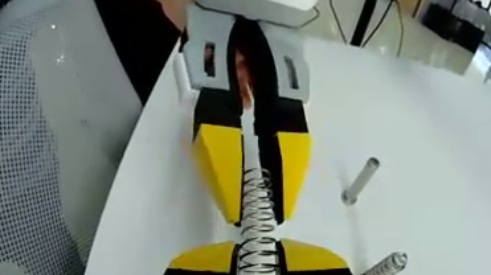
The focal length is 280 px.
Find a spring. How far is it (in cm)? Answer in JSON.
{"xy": [258, 251], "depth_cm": 11.7}
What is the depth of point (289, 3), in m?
0.166
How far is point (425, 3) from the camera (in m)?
3.696
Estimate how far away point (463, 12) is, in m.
3.481
